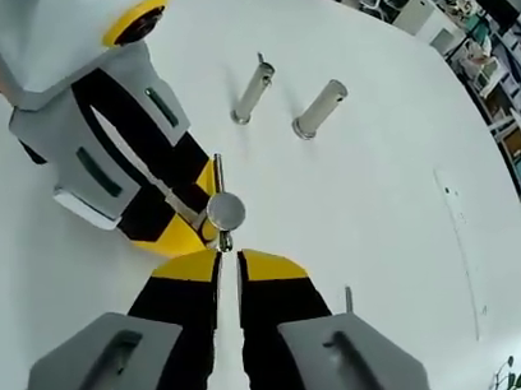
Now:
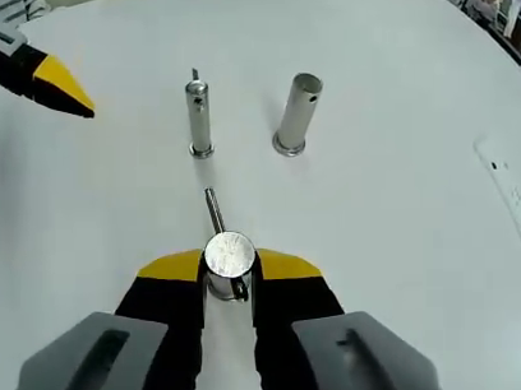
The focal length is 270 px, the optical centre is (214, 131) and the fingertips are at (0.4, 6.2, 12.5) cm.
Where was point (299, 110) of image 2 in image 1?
[324, 106]
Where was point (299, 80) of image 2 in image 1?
[333, 84]
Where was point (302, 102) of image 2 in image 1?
[330, 100]
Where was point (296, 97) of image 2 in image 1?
[327, 95]
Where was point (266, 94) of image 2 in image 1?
[288, 85]
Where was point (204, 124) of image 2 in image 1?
[257, 95]
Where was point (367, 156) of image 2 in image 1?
[357, 156]
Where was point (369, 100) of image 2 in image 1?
[363, 115]
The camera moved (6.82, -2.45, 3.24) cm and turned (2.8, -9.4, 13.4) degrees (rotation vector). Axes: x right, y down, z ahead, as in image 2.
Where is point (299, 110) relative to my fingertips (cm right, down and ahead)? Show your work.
Same point in image 1: (324, 106)
Lens distortion: too large to triangulate
Depth ≈ 17.0 cm
Right of the camera ≈ 5.5 cm
Down from the camera ≈ -1.4 cm
Offset = (right, down, depth) - fingertips = (5.5, -1.4, 17.0) - (0.4, 6.2, 12.5) = (5.1, -7.6, 4.5) cm
Between the fingers? no
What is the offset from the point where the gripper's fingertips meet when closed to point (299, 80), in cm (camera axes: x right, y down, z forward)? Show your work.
Same point in image 1: (333, 84)
Lens distortion: too large to triangulate
Depth ≈ 16.1 cm
Right of the camera ≈ 5.3 cm
Down from the camera ≈ -3.2 cm
Offset = (right, down, depth) - fingertips = (5.3, -3.2, 16.1) - (0.4, 6.2, 12.5) = (4.9, -9.4, 3.6) cm
Between the fingers? no
